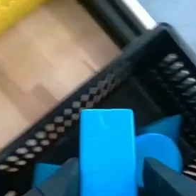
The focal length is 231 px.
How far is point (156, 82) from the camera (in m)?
0.178
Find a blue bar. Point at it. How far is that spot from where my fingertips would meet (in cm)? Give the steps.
Where the fingertips would meet: pixel (113, 167), depth ≈ 10.9 cm
Blue bar: pixel (107, 141), depth ≈ 9.5 cm
Forward = object depth - fingertip depth = 9.5 - 10.9 = -1.4 cm
Right of the fingertips ≈ -0.4 cm
Down from the fingertips ≈ -1.3 cm
Total distance = √(forward² + right² + down²) = √((-1.4)² + (-0.4)² + (-1.3)²) = 2.0 cm
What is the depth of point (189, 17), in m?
1.205
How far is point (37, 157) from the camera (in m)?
0.170
